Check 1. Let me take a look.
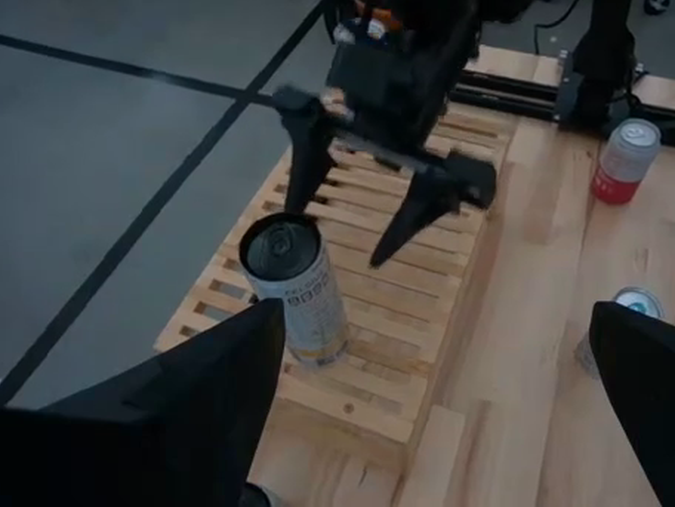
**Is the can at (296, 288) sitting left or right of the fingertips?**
left

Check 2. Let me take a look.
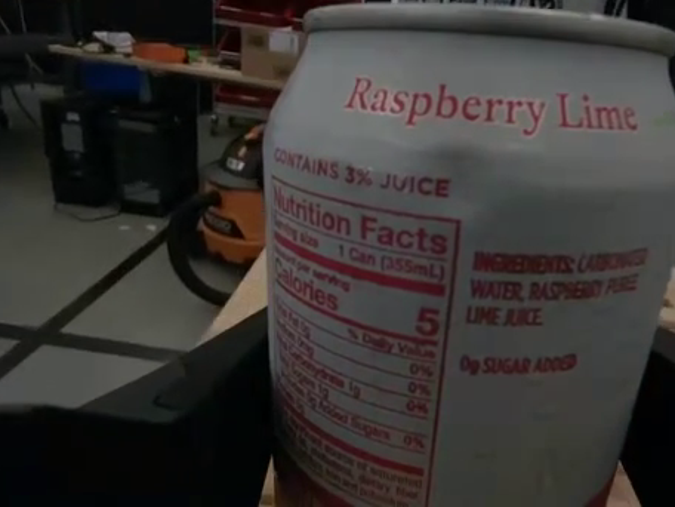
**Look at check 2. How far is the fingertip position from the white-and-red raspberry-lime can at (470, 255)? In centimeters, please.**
6.0

